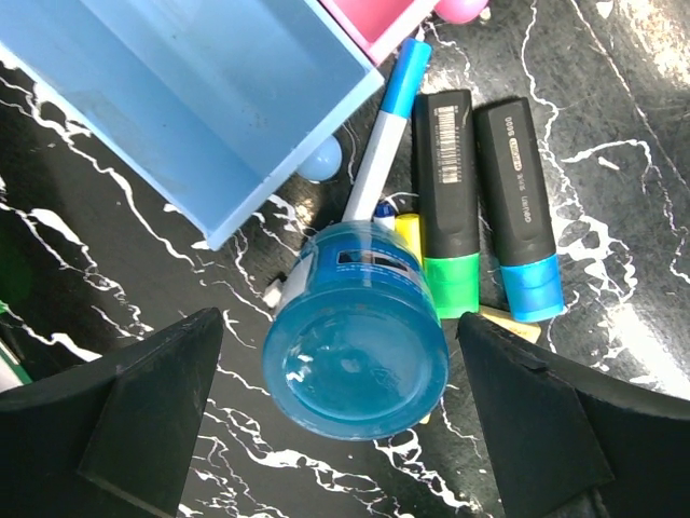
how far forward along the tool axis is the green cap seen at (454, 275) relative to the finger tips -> 44 millimetres
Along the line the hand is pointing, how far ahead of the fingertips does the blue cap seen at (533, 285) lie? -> 41 millimetres
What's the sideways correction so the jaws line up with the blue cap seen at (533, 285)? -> Right 91 millimetres
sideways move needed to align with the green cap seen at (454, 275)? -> Right 53 millimetres
